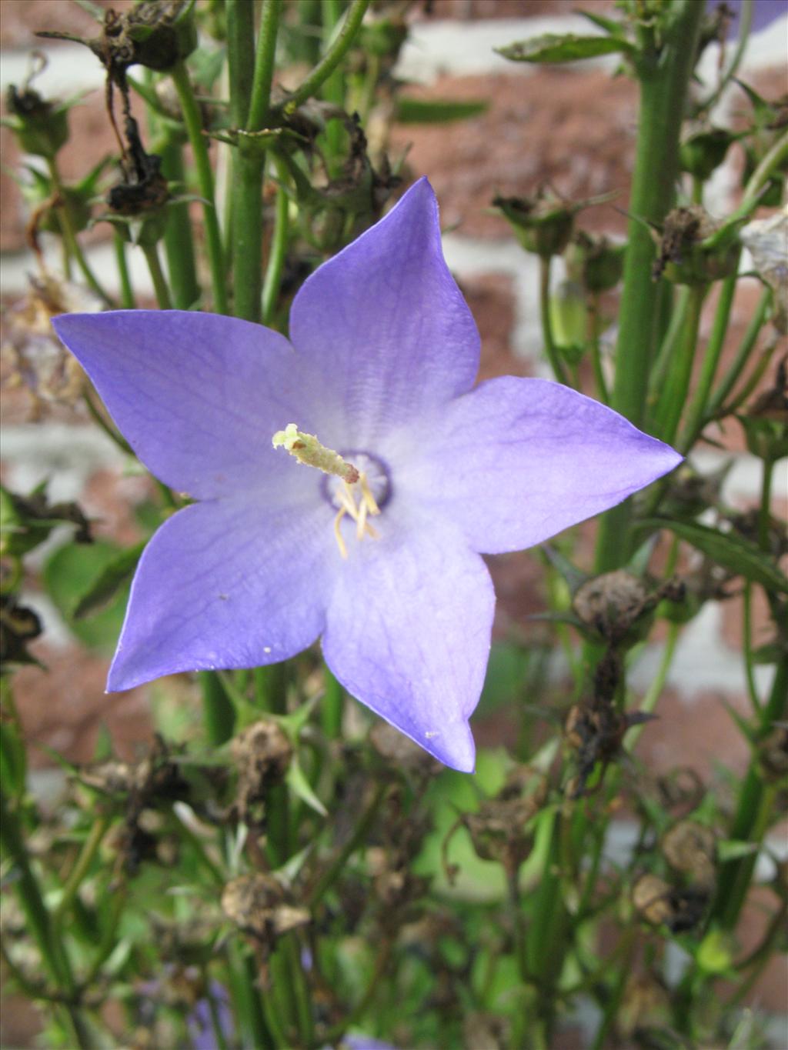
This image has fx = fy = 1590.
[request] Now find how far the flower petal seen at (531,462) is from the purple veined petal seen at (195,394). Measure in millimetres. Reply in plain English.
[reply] The distance of the purple veined petal seen at (195,394) from the flower petal seen at (531,462) is about 25 millimetres.
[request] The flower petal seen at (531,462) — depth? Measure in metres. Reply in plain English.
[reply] The distance from the camera to the flower petal seen at (531,462) is 0.116 metres.
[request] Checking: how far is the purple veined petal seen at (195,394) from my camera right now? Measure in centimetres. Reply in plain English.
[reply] The purple veined petal seen at (195,394) sits 11.8 centimetres from the camera.
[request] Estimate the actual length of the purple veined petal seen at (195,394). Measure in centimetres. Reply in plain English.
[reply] The true length of the purple veined petal seen at (195,394), not its pixel size, is 2.1 centimetres.
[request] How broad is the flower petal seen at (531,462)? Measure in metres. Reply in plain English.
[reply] The width of the flower petal seen at (531,462) is 0.012 metres.
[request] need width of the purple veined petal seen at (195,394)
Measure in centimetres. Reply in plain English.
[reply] Side to side, the width of the purple veined petal seen at (195,394) is about 1.3 centimetres.
